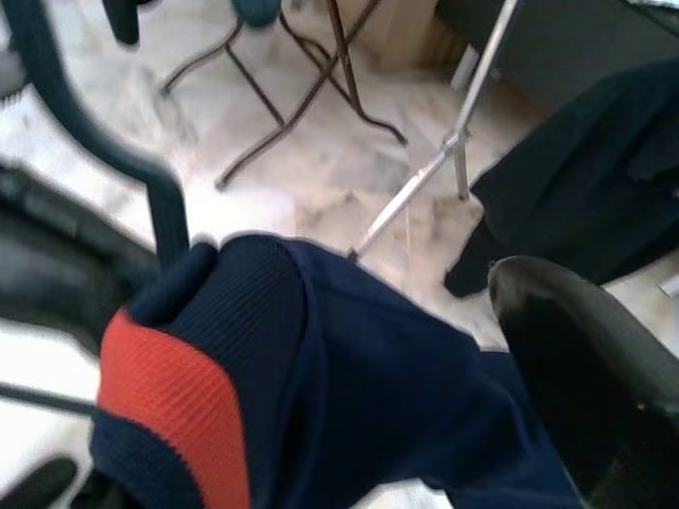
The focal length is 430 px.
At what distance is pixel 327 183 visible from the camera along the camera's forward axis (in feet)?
3.863

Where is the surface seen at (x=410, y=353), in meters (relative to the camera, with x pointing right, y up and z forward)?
(0.017, -0.026, 0.104)

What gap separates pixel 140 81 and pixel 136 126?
0.196 meters

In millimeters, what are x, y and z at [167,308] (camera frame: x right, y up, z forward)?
(-27, -9, 67)

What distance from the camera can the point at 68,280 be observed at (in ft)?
0.531

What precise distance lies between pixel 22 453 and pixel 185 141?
78.0 centimetres

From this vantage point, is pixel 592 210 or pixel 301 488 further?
pixel 592 210

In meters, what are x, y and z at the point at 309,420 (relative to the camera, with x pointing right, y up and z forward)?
(-0.006, -0.034, 0.086)

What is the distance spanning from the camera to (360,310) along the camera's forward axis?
10.3 cm

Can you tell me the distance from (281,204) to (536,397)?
1.051m

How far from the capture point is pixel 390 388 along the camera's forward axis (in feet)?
0.335

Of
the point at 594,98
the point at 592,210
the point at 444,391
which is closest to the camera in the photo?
the point at 444,391

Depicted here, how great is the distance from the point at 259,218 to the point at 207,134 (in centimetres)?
32.5

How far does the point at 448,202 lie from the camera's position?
1.245 metres

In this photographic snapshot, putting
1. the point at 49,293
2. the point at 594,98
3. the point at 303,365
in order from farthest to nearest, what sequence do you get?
the point at 594,98 → the point at 49,293 → the point at 303,365

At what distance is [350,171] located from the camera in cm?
122.6

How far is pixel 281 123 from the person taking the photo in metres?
1.076

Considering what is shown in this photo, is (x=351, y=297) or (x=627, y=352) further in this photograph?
(x=351, y=297)

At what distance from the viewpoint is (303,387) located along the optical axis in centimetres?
8.4

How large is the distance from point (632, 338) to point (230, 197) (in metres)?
1.076

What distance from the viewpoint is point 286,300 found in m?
0.074

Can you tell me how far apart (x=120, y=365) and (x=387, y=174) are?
4.015 ft

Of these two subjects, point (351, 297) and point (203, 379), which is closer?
point (203, 379)
